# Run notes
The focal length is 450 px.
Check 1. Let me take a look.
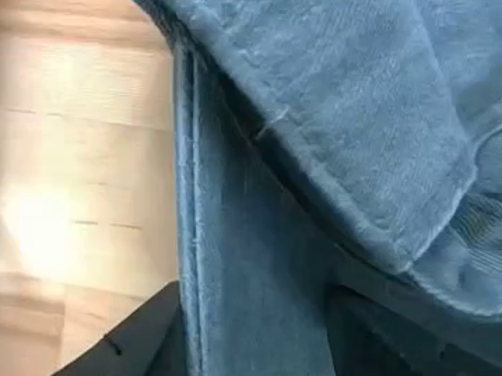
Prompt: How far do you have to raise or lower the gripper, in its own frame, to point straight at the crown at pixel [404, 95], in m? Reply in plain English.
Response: Offset is 0.049m up.

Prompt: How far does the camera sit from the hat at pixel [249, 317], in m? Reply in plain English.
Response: The hat at pixel [249, 317] sits about 0.103m away.

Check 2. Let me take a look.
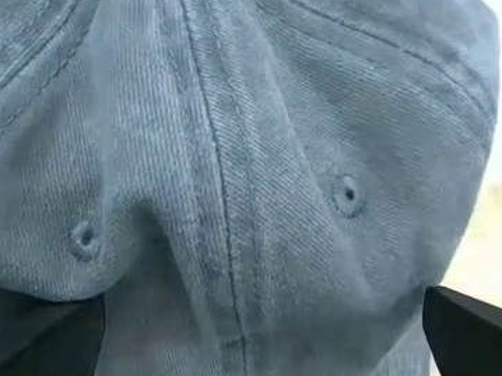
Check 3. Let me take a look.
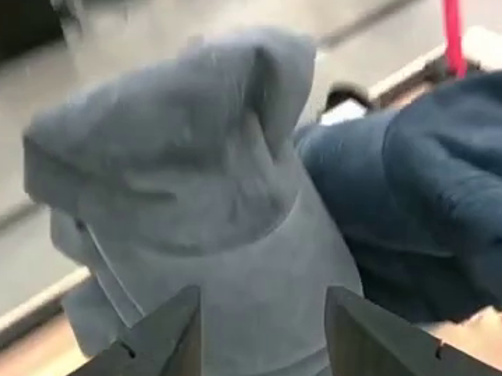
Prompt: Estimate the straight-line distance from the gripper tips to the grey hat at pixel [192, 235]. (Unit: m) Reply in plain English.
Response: The grey hat at pixel [192, 235] is 0.157m away.

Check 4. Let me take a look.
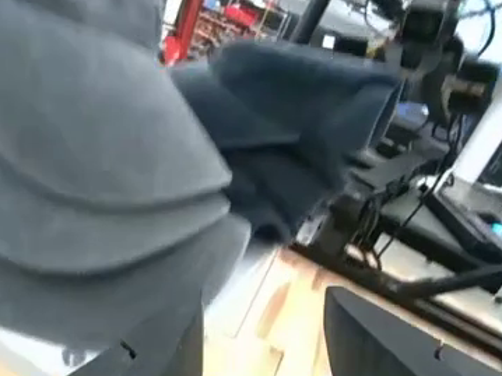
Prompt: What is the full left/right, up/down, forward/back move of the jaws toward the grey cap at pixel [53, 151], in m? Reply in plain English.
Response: 0.078m left, 0.022m up and 0.080m forward, gripper frame.

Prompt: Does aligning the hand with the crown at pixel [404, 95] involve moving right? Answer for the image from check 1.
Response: Yep

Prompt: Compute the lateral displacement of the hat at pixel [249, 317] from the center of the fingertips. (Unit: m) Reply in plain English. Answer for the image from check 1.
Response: 0.004m left or so.

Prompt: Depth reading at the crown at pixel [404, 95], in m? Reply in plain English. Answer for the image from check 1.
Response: 0.091m or so.

